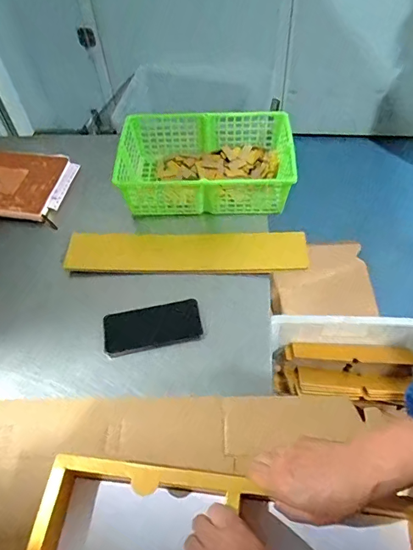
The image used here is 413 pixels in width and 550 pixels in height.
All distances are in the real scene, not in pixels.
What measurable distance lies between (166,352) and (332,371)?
75.8 centimetres

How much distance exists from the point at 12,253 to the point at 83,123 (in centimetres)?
136.3

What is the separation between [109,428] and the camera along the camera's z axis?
54.5 centimetres

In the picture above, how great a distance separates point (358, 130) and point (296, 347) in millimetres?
1234

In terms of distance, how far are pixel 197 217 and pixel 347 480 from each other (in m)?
0.56

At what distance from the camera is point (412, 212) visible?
1710mm

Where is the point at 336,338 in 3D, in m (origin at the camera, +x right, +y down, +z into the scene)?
(0.390, 0.191, 1.270)

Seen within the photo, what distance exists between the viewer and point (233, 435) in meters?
0.53

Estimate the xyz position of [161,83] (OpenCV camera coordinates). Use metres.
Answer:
(-0.212, -0.910, 2.004)

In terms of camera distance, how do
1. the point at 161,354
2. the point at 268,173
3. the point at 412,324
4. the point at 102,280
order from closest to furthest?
the point at 161,354, the point at 102,280, the point at 268,173, the point at 412,324

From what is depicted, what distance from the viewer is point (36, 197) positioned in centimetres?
86.2

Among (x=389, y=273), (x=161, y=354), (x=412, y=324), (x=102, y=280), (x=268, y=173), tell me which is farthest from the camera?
(x=389, y=273)

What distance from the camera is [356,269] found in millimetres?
1528

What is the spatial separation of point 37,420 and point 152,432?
15.2 centimetres

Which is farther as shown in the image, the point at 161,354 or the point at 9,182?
the point at 9,182

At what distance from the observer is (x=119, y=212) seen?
0.85m

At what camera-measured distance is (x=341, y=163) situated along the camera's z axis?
5.937 feet

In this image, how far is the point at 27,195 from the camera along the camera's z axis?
2.823 feet

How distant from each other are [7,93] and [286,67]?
3.892 feet

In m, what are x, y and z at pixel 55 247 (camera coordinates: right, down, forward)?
(-0.292, -0.053, 0.816)

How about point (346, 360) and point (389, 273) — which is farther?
point (389, 273)

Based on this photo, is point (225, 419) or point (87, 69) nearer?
point (225, 419)

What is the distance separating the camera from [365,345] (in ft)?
4.13
